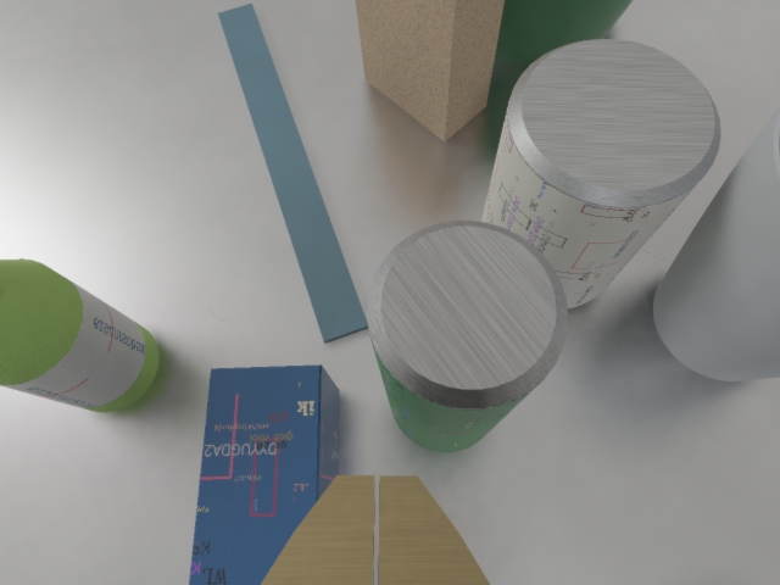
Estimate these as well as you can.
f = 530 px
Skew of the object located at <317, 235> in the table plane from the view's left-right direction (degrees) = 70
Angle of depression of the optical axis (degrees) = 68
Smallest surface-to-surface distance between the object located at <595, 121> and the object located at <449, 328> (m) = 0.04
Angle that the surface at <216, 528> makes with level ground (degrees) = 0
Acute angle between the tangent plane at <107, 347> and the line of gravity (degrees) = 0
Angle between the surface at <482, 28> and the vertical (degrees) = 0
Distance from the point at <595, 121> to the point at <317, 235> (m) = 0.16
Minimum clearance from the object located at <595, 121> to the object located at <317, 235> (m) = 0.07
